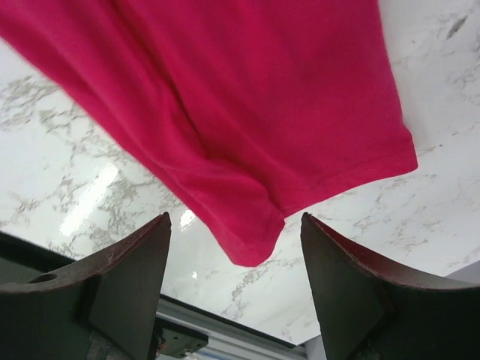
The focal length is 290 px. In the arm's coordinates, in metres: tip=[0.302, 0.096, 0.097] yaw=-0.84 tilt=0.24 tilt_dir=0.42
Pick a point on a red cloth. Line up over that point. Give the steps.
Red cloth: at (259, 106)
Where the gripper would land: (227, 147)
Gap right in the picture ≈ 0.021 m
Gap up in the picture ≈ 0.028 m
Picture right, in the arm's axes = (cos(yaw), sin(yaw)) = (cos(-0.84), sin(-0.84)) = (0.667, -0.745)
Picture up, in the arm's axes = (-sin(yaw), cos(yaw)) = (0.745, 0.667)
Move = gap right × picture right + gap up × picture up = 0.021 × (0.667, -0.745) + 0.028 × (0.745, 0.667) = (0.035, 0.003) m
Goal = tip + move = (0.302, 0.096) + (0.035, 0.003) = (0.337, 0.099) m
Length of the move = √(0.035² + 0.003²) = 0.035 m
Lined up before the move (within 0.02 m)? 0.035 ≥ 0.02, so no
